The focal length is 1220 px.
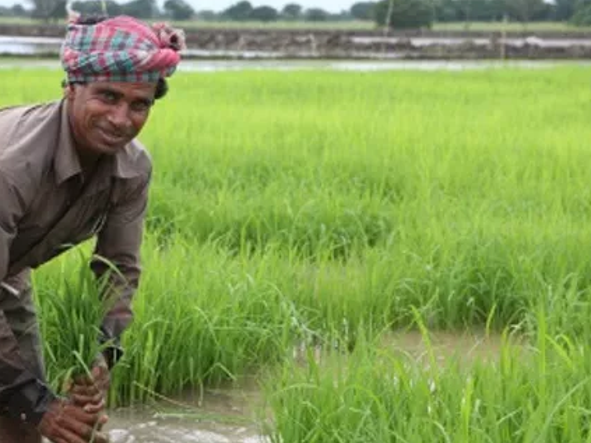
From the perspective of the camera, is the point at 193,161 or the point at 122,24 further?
the point at 193,161

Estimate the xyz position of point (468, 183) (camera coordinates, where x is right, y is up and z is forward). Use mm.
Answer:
(887, 193, 6317)

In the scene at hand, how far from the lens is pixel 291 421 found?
2834mm

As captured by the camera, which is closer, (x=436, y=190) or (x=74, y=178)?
(x=74, y=178)

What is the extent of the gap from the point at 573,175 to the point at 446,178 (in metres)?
0.81

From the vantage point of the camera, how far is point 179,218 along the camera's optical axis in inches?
206

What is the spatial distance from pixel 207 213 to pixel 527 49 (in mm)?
24893

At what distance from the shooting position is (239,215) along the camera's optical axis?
5.33m

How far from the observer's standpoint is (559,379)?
276cm

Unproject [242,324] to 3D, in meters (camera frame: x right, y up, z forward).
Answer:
(-0.17, -0.34, 3.97)

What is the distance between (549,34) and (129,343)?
4590 centimetres

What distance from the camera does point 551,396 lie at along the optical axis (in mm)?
2702

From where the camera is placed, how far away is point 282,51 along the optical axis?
1220 inches

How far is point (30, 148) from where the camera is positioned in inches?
100.0

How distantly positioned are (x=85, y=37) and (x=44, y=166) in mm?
297

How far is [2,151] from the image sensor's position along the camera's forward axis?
2519mm

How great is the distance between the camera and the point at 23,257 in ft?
9.21

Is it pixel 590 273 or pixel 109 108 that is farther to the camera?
pixel 590 273

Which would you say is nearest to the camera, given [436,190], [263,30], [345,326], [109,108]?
[109,108]

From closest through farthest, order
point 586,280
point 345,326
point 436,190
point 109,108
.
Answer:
1. point 109,108
2. point 345,326
3. point 586,280
4. point 436,190

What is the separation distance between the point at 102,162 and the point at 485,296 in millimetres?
2224

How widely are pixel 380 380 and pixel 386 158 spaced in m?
3.83

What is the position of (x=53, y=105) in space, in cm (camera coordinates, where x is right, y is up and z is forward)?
(-54, 26, 269)
